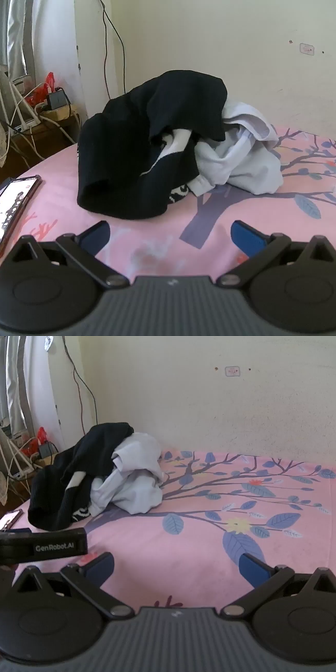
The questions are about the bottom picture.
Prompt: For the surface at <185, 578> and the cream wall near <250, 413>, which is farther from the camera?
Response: The cream wall near <250, 413>

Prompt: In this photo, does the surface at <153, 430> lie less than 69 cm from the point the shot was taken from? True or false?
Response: True

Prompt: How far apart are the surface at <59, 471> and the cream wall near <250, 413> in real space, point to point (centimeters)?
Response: Approximately 40.4 cm

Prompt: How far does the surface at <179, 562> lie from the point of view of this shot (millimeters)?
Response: Approximately 180 mm

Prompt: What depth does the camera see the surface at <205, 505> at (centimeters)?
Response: Approximately 26.5 cm

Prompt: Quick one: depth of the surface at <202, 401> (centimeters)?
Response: Approximately 40.9 cm

